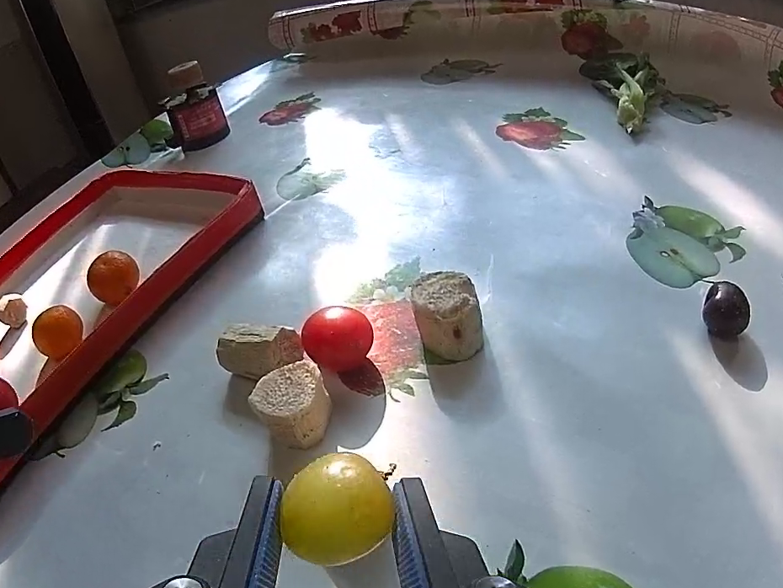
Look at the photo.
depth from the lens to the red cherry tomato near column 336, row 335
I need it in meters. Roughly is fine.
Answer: Around 0.24 meters.
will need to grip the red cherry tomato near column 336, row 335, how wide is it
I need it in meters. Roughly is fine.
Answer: Looks like 0.03 meters.
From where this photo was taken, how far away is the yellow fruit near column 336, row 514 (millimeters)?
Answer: The yellow fruit near column 336, row 514 sits about 110 millimeters away.
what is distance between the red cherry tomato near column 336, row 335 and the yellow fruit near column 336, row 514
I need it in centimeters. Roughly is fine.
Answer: I'd say 13 centimeters.
